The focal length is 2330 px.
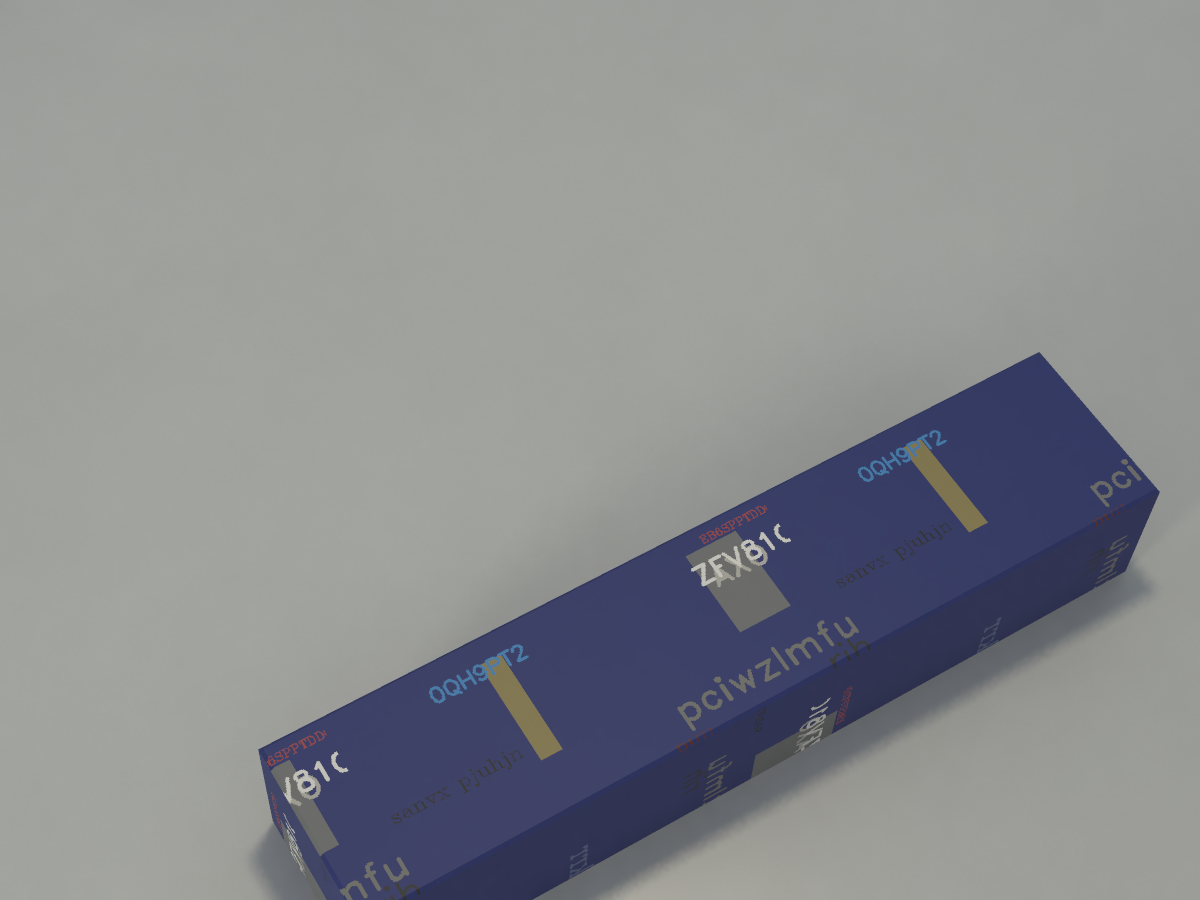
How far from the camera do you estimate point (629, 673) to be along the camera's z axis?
1.540ft

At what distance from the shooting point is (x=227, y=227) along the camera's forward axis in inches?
22.59

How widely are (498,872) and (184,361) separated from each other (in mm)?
161

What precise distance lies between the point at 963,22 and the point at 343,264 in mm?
181

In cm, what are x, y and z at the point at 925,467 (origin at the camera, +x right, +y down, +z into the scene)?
(7.0, 0.4, 49.9)

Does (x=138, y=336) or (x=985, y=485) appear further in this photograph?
(x=138, y=336)

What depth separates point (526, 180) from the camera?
1.920ft

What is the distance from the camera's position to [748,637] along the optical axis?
0.47m

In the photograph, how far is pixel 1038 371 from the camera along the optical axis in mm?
514

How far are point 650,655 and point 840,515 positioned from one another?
0.174ft

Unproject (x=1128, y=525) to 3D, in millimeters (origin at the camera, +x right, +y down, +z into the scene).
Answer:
(115, 16, 504)

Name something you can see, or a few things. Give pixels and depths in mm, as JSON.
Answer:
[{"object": "box", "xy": [712, 653], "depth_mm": 472}]

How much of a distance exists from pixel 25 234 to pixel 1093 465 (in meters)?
0.26

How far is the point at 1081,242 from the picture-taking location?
58.0 cm

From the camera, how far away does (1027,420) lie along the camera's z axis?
50.7 centimetres

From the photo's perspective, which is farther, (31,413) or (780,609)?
(31,413)

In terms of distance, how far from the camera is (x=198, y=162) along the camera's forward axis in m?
0.58

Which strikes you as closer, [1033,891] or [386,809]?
[386,809]
